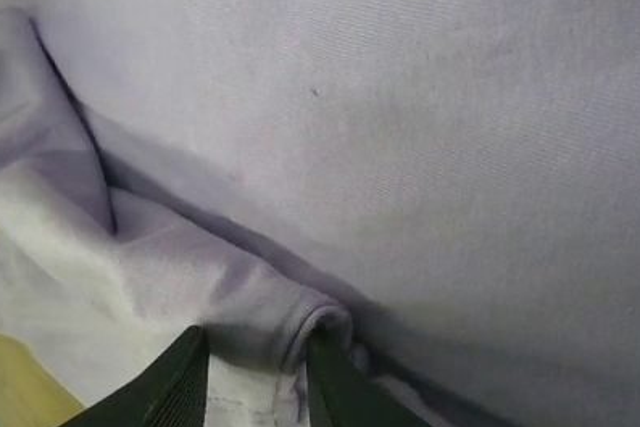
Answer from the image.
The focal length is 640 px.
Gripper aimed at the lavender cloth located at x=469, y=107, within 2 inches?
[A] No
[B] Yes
[A]
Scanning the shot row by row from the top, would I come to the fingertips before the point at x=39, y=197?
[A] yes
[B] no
[B]
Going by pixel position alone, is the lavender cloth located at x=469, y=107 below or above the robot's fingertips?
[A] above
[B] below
[A]
